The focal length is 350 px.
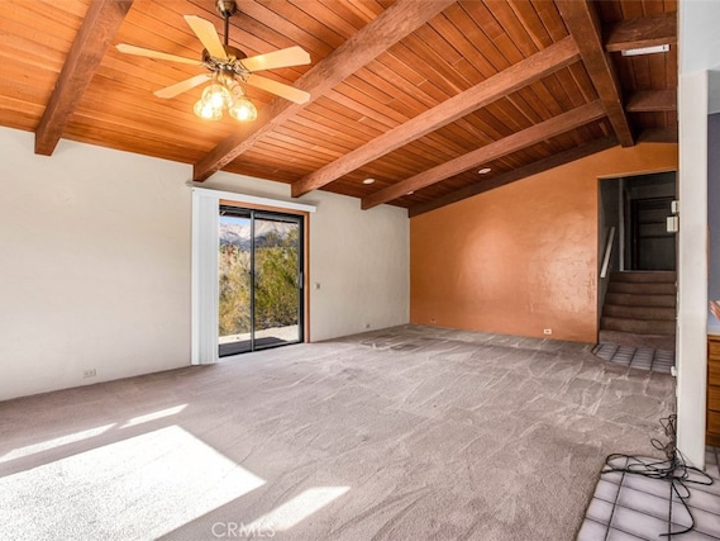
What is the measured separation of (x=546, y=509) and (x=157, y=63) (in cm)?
411

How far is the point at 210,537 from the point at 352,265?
5.58 metres

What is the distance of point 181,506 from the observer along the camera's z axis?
73.9 inches

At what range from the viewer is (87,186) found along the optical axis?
3827 mm

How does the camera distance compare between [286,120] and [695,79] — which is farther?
[286,120]

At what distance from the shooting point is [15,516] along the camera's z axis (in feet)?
5.80

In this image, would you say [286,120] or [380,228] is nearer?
[286,120]

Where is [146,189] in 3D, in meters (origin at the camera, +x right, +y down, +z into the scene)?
(-2.67, -1.01, 4.28)

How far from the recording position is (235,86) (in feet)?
7.94

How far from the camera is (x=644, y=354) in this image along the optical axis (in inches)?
208

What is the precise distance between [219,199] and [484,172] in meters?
4.71

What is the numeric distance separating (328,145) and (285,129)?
726 mm

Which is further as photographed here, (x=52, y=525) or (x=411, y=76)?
(x=411, y=76)

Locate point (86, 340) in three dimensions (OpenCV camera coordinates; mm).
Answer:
(-3054, 774, 3810)

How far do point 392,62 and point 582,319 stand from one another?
540cm

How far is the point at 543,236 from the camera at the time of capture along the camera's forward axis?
663 centimetres

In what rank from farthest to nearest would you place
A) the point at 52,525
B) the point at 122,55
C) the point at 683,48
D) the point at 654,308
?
the point at 654,308, the point at 122,55, the point at 683,48, the point at 52,525

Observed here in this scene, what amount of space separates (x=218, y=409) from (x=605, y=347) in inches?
227

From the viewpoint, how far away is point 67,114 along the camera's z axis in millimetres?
3002

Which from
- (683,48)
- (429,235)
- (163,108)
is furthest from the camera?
(429,235)

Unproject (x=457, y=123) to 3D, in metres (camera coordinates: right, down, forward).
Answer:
(1.25, -1.90, 4.58)

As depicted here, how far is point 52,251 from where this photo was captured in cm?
360

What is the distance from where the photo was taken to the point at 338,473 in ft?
7.24
